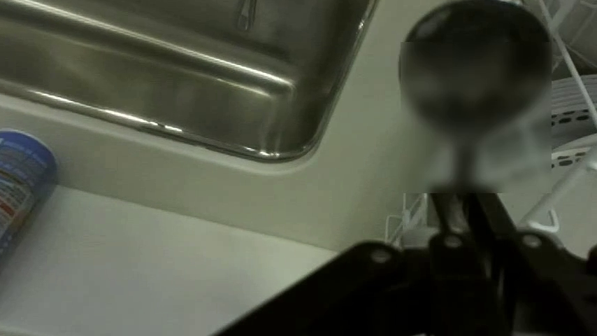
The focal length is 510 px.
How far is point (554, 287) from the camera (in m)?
0.101
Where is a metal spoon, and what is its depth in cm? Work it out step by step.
Position in the image: (476, 52)
Opposite edges: (429, 124), (522, 5)
Size in pixels = √((522 - 429)² + (124 - 5)²) = 151 px
Physical size ≈ 4.5 cm
Distance from the camera = focal length × physical size / size in pixels = 510 × 4.5 / 151 = 15.2 cm
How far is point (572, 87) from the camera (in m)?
0.380
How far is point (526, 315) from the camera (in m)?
0.116
